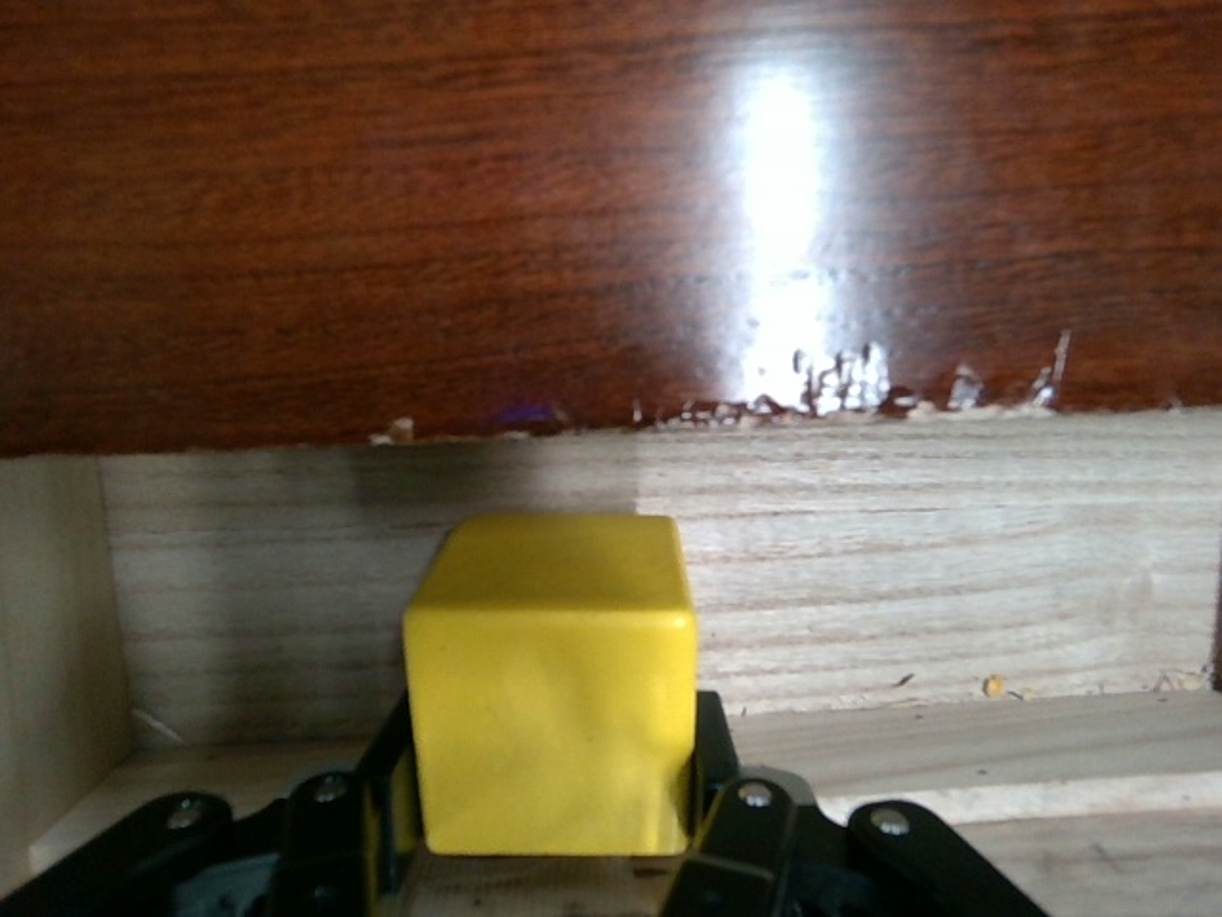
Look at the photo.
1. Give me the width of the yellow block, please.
4.8 centimetres or so.
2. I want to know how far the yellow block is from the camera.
Depth: 12.2 centimetres.
